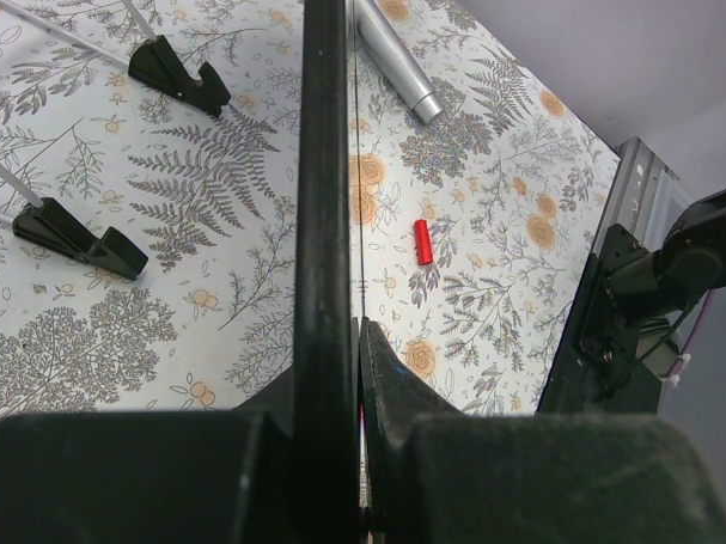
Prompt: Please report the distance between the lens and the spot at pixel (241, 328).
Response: 12in

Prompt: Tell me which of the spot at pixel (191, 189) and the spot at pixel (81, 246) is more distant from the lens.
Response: The spot at pixel (191, 189)

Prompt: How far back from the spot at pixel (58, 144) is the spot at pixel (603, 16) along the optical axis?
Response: 11in

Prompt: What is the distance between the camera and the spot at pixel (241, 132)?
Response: 15in

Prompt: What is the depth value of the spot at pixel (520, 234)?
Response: 19in

